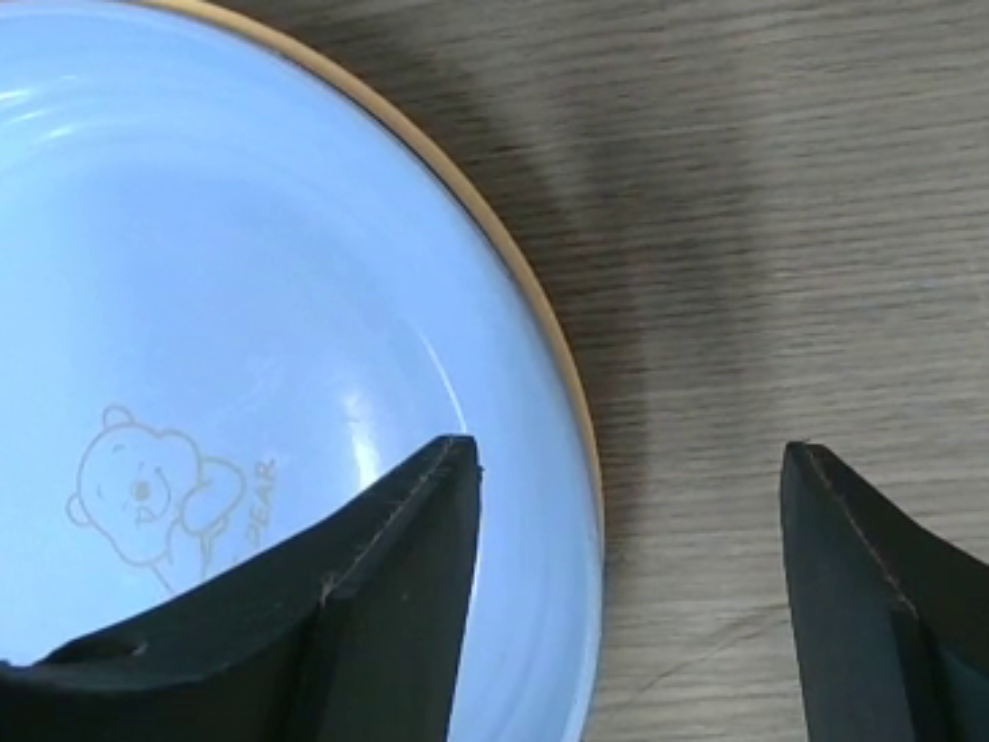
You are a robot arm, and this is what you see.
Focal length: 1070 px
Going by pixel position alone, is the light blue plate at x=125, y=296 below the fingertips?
No.
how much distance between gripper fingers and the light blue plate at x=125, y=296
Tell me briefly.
Close to 124mm.
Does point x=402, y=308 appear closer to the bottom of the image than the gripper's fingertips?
No.
